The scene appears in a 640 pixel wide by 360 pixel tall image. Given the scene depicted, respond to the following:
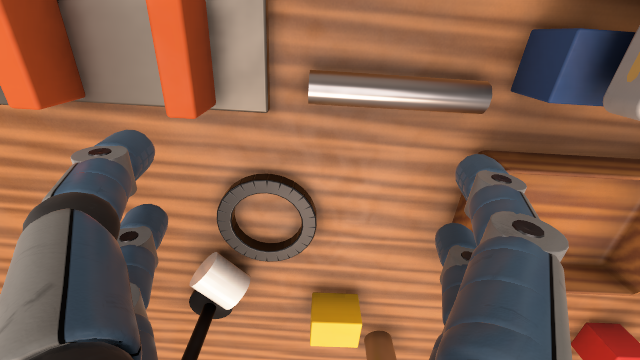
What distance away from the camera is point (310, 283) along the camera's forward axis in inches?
14.43

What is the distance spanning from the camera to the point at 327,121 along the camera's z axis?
0.271 meters

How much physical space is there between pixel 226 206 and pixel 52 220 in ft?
0.774

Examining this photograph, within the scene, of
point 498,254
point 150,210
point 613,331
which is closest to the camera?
point 498,254

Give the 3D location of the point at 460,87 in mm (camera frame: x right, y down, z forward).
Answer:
(115, -76, 234)

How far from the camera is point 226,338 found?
416mm

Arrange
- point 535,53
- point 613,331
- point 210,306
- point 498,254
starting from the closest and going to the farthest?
1. point 498,254
2. point 535,53
3. point 210,306
4. point 613,331

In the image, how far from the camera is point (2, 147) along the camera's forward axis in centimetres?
28.2

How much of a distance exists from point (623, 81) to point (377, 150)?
171 mm

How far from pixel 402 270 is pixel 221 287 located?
0.215 metres

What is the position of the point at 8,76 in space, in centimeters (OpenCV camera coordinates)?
(-21.0, -7.0, 19.3)

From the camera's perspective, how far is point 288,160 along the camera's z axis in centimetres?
28.9

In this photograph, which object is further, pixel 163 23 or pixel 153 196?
pixel 153 196

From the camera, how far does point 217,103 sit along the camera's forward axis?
0.817 feet

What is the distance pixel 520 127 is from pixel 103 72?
1.229 ft

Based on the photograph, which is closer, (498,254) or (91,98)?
(498,254)

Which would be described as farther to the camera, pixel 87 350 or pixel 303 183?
pixel 303 183

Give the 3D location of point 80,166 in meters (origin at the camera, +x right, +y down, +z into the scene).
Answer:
(-0.074, -0.004, 0.089)

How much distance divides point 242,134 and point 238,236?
0.113m

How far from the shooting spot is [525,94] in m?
0.239

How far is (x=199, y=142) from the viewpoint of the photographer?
0.280 m

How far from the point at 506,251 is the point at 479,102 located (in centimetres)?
20.9

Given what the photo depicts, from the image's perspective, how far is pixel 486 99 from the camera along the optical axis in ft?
0.772
